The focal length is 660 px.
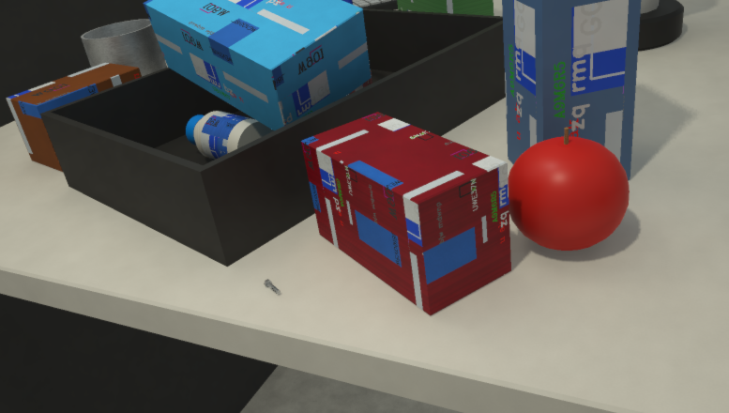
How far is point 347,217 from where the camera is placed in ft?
1.413

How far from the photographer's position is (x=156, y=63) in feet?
2.649

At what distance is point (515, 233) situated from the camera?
451mm

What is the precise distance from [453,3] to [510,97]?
0.247 meters

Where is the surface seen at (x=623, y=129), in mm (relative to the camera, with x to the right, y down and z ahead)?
(183, -55, 471)

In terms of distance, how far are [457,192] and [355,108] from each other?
18.2 centimetres

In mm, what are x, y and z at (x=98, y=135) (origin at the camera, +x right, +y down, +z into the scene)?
(-211, -56, 521)

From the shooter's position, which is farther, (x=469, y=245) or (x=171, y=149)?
(x=171, y=149)

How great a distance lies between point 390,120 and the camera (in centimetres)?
45.7

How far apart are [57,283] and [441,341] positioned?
0.959 feet

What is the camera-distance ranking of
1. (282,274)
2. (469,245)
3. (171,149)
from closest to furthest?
1. (469,245)
2. (282,274)
3. (171,149)

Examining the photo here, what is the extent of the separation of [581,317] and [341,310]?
0.453 feet

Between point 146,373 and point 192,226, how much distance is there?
2.951 ft

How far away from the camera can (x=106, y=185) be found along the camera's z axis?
1.834 feet

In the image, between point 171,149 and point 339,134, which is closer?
point 339,134

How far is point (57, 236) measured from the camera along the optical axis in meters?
0.543

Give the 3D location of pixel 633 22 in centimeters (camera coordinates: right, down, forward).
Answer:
(17.6, -12.0, 43.6)

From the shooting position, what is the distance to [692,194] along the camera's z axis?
18.22 inches

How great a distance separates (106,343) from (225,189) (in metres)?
0.849

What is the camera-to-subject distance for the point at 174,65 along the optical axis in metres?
0.608

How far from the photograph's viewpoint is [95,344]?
114.6cm

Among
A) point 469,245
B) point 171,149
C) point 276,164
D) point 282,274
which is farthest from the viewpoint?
point 171,149

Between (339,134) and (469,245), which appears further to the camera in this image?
(339,134)
